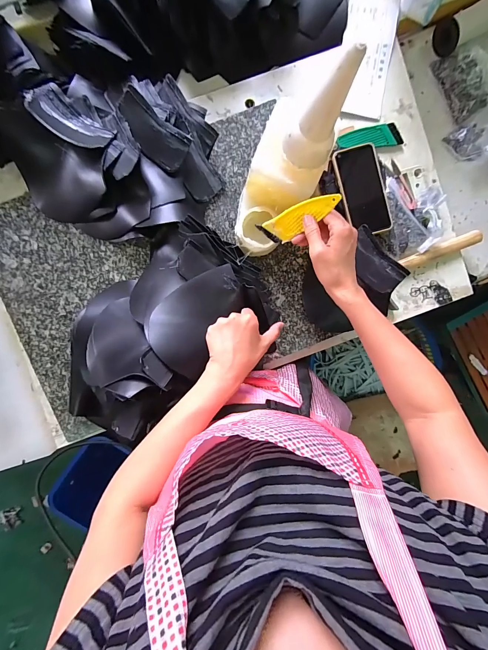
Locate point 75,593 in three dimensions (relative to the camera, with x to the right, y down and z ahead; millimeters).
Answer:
(-147, 235, 256)

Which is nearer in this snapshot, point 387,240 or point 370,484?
point 370,484

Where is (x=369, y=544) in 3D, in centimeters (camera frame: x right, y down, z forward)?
(8.1, 14.1, 18.8)

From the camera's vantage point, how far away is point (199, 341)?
0.477 meters

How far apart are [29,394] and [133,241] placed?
35.1 cm

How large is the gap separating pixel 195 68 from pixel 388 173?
16.30 inches

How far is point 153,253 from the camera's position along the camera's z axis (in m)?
0.539

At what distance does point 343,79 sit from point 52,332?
584mm

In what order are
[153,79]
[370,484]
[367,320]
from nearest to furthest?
[370,484], [367,320], [153,79]

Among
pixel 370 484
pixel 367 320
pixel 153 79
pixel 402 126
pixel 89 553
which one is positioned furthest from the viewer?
pixel 402 126

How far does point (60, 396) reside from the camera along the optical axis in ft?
1.807

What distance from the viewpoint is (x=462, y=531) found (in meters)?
0.216

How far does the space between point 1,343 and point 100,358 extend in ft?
0.699

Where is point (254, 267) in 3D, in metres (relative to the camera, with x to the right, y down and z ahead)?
(0.017, -0.097, 0.499)

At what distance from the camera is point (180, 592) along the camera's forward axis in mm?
178

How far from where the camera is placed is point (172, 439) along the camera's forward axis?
14.23 inches

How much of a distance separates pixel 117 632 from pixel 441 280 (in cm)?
68.8

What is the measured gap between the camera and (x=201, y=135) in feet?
1.643

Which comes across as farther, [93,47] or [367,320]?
[93,47]

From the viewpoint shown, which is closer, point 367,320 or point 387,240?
point 367,320

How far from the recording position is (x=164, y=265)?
1.657 feet

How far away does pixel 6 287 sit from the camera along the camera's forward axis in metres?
0.536

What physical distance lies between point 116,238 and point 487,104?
778 millimetres
